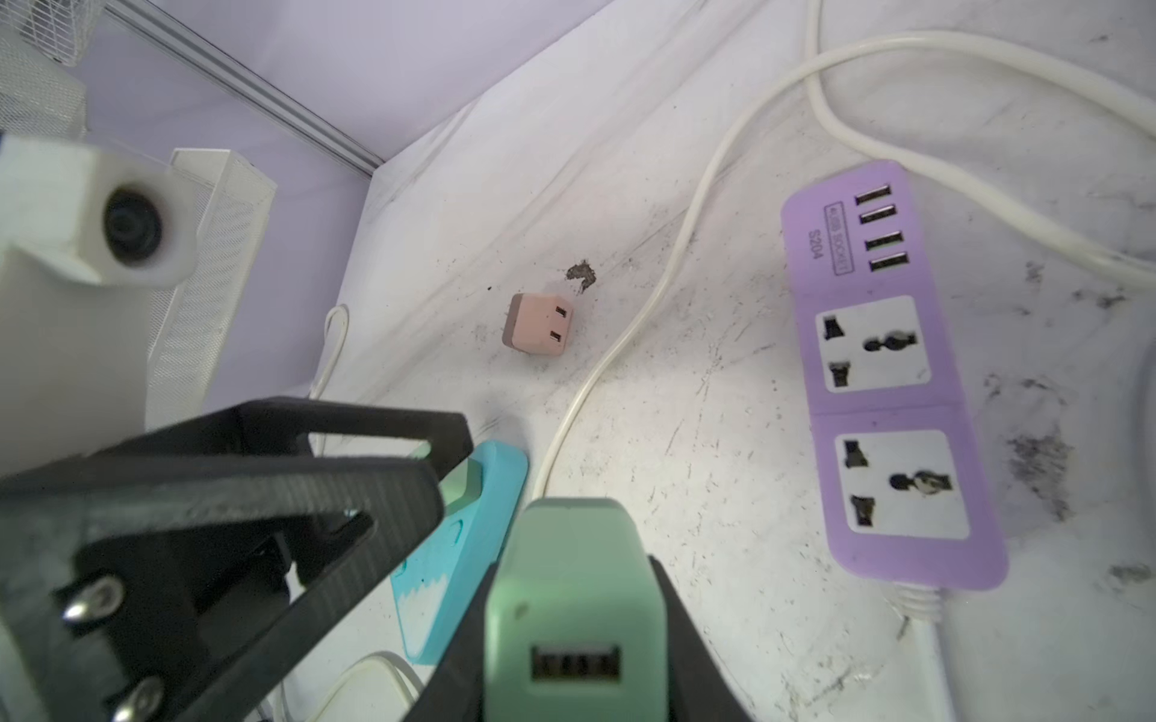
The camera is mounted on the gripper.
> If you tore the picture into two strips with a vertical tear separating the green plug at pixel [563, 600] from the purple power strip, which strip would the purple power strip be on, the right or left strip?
Right.
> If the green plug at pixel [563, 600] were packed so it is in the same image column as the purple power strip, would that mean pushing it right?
Yes.
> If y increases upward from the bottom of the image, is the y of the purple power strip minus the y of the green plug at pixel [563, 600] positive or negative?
Positive.
